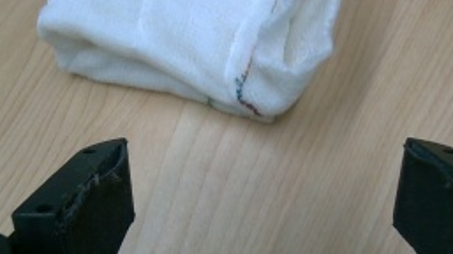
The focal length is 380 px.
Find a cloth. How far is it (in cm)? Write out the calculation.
Position in the image: (205, 29)
Edges: (46, 41), (332, 41)
Apparent size = 332 - 46 = 286 px
True size ≈ 12.9 cm
Distance = focal length · true size / apparent size = 380 · 12.9 / 286 = 17.1 cm
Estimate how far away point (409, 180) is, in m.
0.09
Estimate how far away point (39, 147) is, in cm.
18.6
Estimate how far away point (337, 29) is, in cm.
17.6
